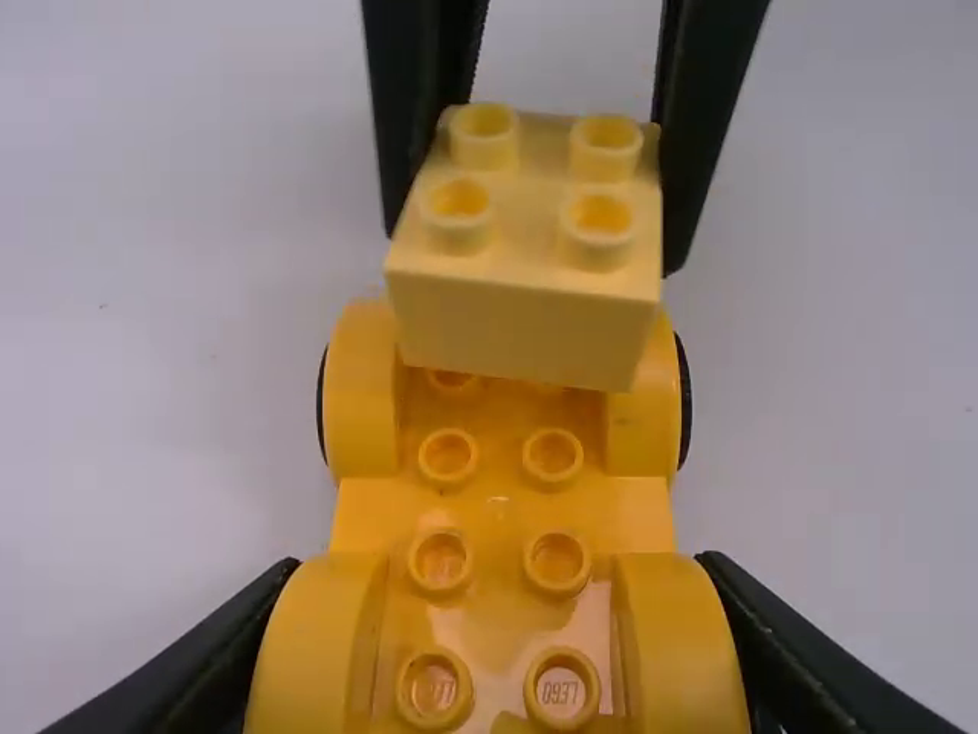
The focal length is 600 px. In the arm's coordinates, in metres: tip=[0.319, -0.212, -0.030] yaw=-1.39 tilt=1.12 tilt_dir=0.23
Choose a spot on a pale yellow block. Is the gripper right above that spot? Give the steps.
Pale yellow block: pixel (523, 314)
Where the gripper would land: (505, 589)
Offset right in the picture ~ 0.006 m
Offset up in the picture ~ 0.019 m
Picture right, in the arm's axes = (cos(yaw), sin(yaw)) = (cos(-1.39), sin(-1.39)) = (0.180, -0.984)
Picture up, in the arm's axes = (-sin(yaw), cos(yaw)) = (0.984, 0.180)
Move = offset right * picture right + offset up * picture up = 0.006 * (0.180, -0.984) + 0.019 * (0.984, 0.180) = (0.020, -0.002) m
Goal = tip + move = (0.319, -0.212) + (0.020, -0.002) = (0.339, -0.214) m
Length of the move = sqrt(0.020**2 + (-0.002)**2) = 0.02010 m
Lined up (within 0.02 m)? 0.02010 >= 0.02, so no
